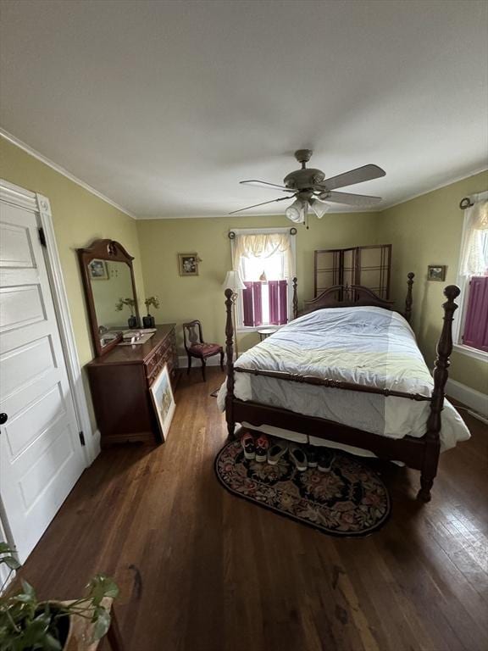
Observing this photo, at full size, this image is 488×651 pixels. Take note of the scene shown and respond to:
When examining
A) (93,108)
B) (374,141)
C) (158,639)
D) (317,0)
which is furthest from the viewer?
(374,141)

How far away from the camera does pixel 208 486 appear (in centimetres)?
206

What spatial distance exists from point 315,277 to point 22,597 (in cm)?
415

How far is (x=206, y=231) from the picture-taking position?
4.20 m

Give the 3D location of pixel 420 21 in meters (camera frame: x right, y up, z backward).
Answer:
(0.66, 1.14, -1.01)

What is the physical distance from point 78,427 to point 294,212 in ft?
8.31

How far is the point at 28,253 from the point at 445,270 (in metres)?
4.01

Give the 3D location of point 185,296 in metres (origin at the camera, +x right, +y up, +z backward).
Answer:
(-0.95, 0.47, -4.35)

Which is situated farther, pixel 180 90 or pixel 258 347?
pixel 258 347

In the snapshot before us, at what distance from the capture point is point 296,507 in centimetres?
184

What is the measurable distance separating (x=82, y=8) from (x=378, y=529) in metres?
2.82

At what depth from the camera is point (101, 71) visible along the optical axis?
1183 millimetres

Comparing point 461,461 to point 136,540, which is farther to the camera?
point 461,461

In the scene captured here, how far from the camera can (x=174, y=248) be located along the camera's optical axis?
4.19 m

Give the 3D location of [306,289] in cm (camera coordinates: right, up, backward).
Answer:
(103, 59, -445)

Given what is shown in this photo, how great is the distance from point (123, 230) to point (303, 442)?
3.30 meters

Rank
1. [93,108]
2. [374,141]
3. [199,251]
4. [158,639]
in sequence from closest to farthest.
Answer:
[158,639]
[93,108]
[374,141]
[199,251]

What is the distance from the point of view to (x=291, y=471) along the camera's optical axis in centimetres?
216

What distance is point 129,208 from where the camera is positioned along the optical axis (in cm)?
356

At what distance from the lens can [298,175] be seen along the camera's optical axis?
201cm

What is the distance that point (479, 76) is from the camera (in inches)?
52.2

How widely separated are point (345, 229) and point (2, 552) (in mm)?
4726

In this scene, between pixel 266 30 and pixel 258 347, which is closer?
pixel 266 30
